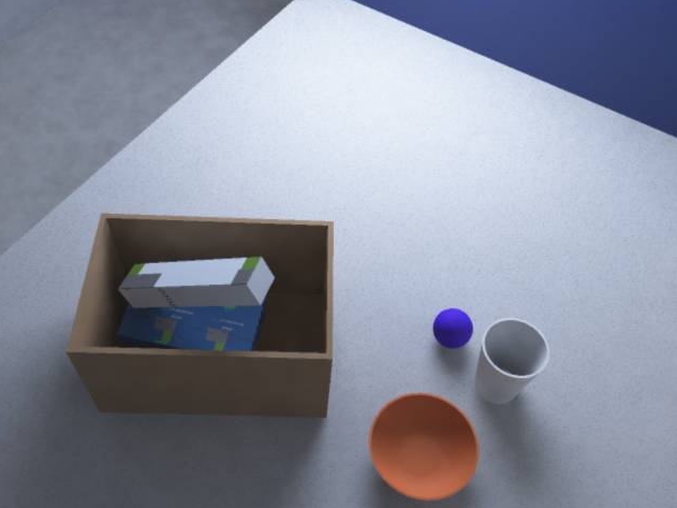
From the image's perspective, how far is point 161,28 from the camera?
7.771ft

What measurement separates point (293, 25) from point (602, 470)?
0.999 meters

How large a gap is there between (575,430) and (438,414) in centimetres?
19.1

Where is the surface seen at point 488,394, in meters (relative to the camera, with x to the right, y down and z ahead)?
(0.202, 0.189, 0.952)

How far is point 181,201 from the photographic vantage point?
3.763ft

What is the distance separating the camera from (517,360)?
3.183ft

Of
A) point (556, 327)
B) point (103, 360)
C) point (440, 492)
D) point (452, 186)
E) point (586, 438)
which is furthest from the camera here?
point (452, 186)

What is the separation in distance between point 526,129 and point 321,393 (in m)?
0.676

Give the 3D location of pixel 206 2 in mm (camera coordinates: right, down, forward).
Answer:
(-460, -875, 2463)

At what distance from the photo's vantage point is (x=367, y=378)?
98.1cm

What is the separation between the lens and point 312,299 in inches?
41.28

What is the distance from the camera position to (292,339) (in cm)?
100.7

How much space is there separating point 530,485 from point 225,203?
2.041ft

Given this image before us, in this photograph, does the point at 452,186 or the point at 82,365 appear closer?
the point at 82,365

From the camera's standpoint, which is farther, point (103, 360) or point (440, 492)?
point (440, 492)

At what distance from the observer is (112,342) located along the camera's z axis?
956mm

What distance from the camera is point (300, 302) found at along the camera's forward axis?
1.044 m

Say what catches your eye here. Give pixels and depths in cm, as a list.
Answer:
- box (197, 282): 81.5 cm
- ball (453, 328): 97.5 cm
- bowl (424, 446): 92.5 cm
- cup (512, 357): 97.4 cm
